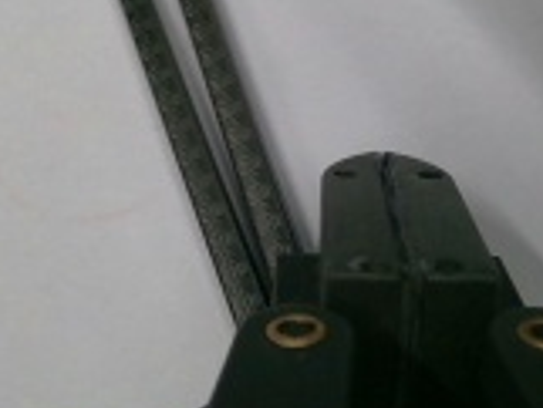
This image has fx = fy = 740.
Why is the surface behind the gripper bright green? It isn't green; the surface is a pale whitish grey.
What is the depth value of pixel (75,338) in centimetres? About 11.2 centimeters.
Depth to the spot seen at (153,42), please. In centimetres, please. About 12.4 centimeters.
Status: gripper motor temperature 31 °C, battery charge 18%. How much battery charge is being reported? 18%
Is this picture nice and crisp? No, it looks rather soft and grainy, with little fine detail.
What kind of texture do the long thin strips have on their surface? They have a woven, crosshatched texture.
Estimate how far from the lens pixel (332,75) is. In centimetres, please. About 11.7 centimeters.
